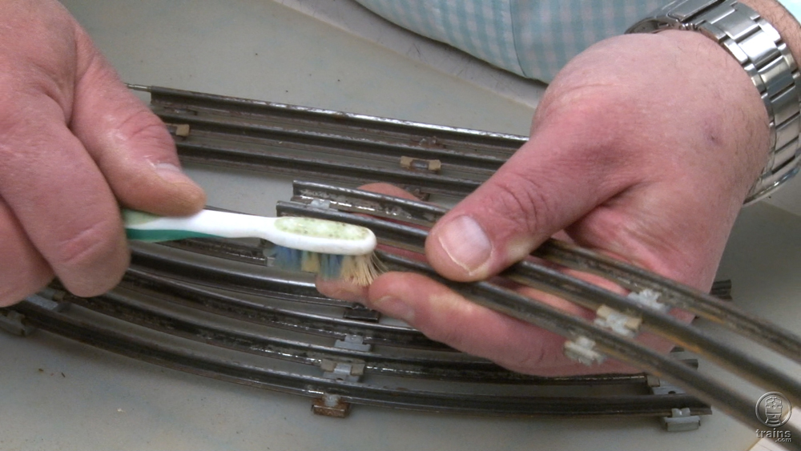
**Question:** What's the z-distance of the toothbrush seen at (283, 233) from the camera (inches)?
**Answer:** about 8.2 in

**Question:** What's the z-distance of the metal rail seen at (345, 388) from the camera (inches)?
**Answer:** about 10.6 in

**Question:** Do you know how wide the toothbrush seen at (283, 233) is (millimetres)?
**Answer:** about 12 mm

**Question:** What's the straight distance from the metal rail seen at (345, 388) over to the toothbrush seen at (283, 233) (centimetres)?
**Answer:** about 8.1 cm

